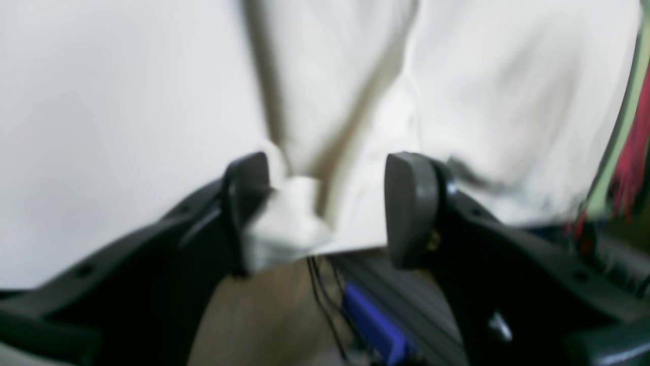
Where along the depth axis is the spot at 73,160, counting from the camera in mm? About 101mm.
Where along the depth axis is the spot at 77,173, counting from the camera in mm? About 103mm.
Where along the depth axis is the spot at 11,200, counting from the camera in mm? About 93mm.
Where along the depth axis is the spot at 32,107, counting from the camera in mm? About 89mm.
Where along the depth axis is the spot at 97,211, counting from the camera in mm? About 110mm.
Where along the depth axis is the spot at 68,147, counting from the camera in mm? About 99mm.
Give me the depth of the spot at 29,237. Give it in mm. About 101mm.
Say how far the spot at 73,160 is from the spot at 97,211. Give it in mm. About 22mm.
